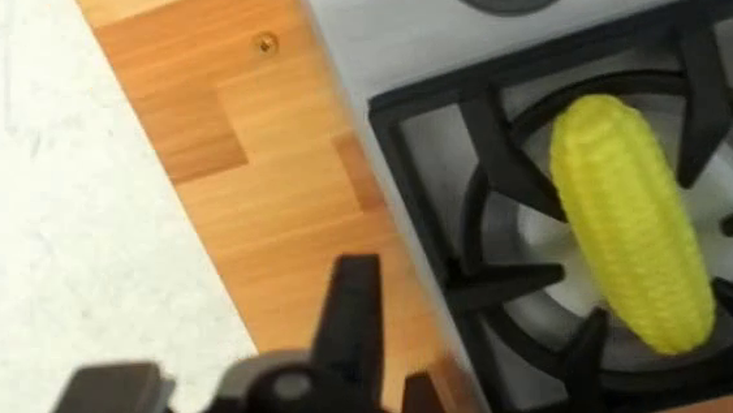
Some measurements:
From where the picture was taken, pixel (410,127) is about 30 cm away.
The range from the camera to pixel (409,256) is 34 cm.
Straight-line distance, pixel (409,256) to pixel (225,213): 7 cm.
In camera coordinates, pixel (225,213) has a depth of 35 cm.
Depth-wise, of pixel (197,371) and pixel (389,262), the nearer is pixel (389,262).
